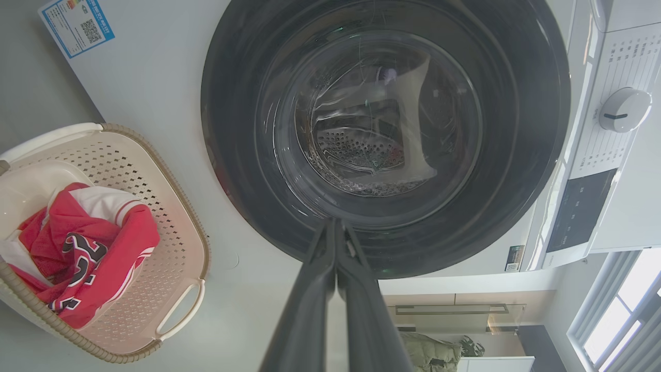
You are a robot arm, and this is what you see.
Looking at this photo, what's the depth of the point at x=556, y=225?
13.1 inches
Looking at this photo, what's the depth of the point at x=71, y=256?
10.6 inches
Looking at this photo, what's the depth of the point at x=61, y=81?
12.0 inches
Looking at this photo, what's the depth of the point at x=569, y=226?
13.1 inches
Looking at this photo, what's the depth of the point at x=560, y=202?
12.4 inches
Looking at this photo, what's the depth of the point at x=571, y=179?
11.8 inches
